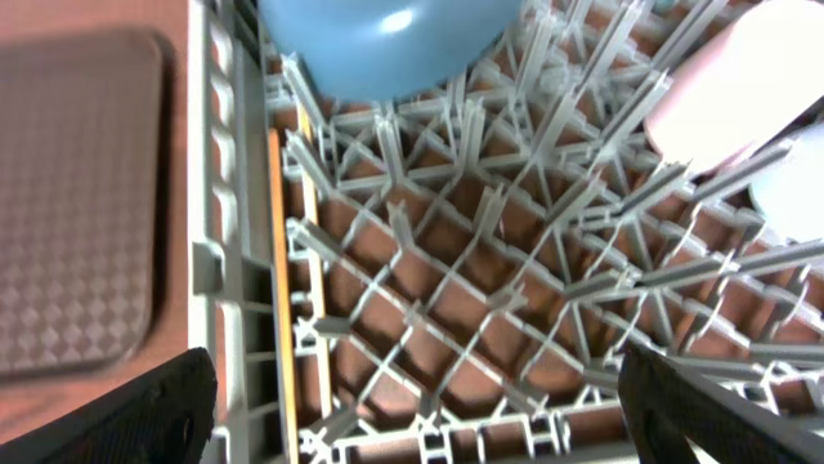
Input: Before approaching the pale pink cup, how far must I move horizontally and vertically to be lined up? In inches, please.
Output: right: 7.3 inches and up: 2.0 inches
Input: Distance from the jaw tips to the pale pink cup along the approach axis? In inches, please.
Output: 6.6 inches
